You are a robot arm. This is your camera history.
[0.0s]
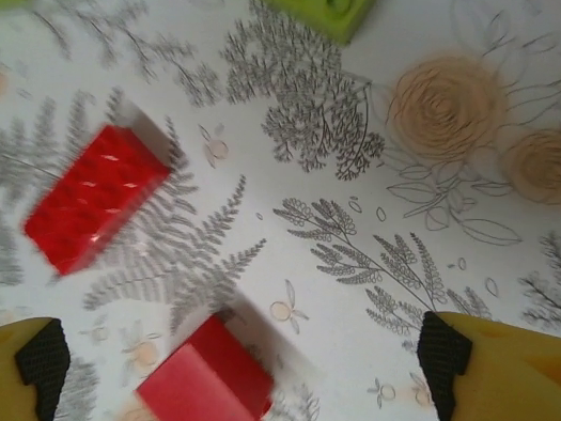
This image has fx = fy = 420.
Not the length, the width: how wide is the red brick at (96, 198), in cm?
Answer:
3.3
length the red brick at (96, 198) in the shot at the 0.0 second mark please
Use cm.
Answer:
6.5
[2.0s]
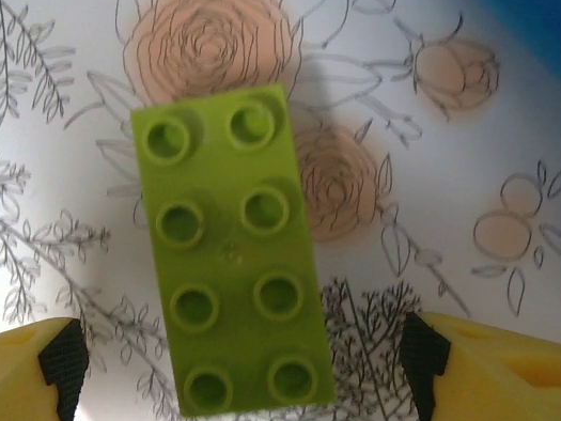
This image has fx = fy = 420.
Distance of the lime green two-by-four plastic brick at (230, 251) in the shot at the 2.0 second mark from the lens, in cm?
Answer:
8.1
